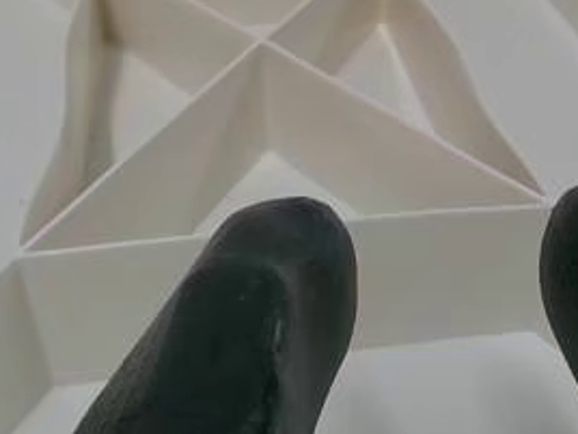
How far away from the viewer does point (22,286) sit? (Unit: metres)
0.171 metres
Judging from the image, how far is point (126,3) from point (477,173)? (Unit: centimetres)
15.7 centimetres
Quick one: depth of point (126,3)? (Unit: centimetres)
29.9 centimetres
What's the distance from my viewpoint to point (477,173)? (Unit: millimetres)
193 millimetres
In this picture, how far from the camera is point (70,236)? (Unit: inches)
7.2 inches
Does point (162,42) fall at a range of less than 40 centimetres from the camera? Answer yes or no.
yes
